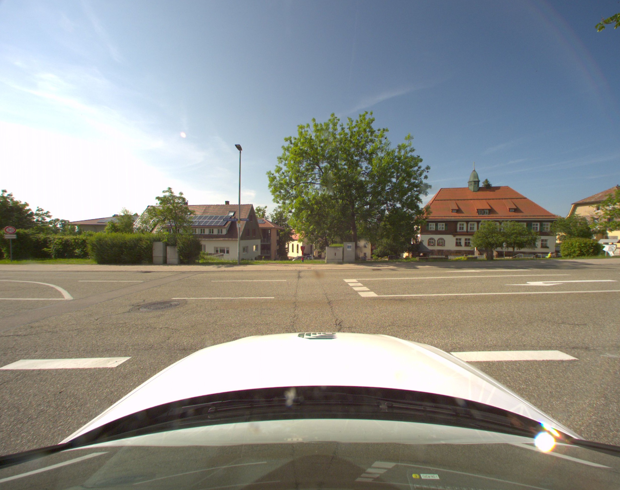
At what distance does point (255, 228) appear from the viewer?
45740mm

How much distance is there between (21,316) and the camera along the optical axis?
209 inches

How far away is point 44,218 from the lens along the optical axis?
3104 centimetres

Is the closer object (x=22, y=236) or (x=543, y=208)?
(x=22, y=236)

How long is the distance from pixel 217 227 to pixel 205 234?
263cm

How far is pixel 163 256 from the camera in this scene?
52.7 feet

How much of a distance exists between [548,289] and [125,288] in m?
14.2

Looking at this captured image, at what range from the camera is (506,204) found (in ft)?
176

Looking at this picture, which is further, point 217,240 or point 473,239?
point 473,239

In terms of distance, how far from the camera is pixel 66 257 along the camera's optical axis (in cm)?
2353

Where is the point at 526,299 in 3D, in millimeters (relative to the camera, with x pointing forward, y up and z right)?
(6222, -1455, 5847)

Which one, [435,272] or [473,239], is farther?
[473,239]

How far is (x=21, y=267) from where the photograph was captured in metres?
17.4

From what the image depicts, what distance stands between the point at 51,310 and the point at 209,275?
6.05 m

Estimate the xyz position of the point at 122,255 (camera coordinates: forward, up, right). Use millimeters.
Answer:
(16922, -734, -13440)

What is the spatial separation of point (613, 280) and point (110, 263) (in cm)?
2719

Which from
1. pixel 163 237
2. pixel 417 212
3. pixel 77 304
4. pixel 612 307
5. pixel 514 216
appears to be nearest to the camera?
pixel 612 307

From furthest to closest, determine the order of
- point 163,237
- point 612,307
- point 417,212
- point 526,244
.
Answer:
point 526,244
point 163,237
point 417,212
point 612,307

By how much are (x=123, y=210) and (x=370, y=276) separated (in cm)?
2871

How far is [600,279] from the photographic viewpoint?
9.24 metres

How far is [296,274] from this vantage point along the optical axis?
452 inches

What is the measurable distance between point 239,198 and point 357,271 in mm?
8950

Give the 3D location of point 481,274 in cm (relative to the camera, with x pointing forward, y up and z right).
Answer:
(1084, -134, 803)
